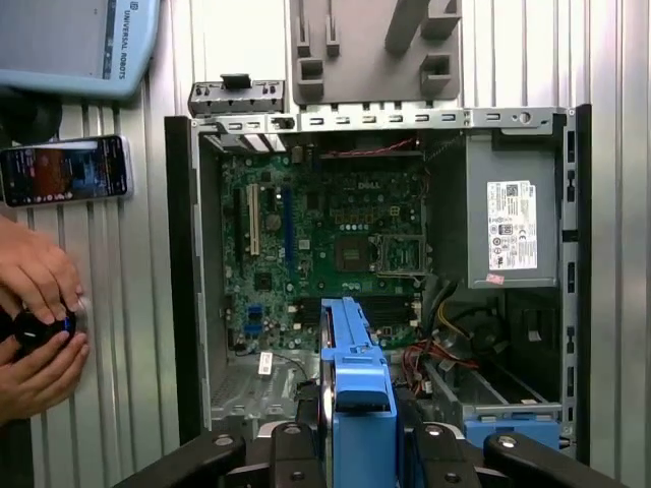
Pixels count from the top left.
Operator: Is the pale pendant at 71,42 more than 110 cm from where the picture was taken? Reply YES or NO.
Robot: NO
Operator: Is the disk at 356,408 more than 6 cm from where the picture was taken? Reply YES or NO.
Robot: YES
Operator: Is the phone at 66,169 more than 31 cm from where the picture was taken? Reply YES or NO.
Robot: YES
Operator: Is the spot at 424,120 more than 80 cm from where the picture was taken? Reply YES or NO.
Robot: NO
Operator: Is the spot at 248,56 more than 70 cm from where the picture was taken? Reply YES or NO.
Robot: NO
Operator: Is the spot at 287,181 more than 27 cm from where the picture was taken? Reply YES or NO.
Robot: YES
